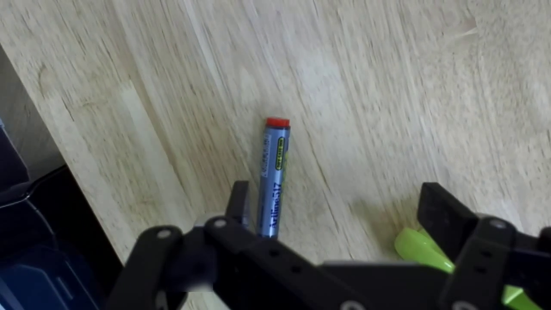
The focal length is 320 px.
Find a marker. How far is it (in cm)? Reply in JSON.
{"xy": [273, 181], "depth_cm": 23.2}
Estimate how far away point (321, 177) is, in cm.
25.3
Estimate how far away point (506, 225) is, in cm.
11.4
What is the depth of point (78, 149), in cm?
23.5
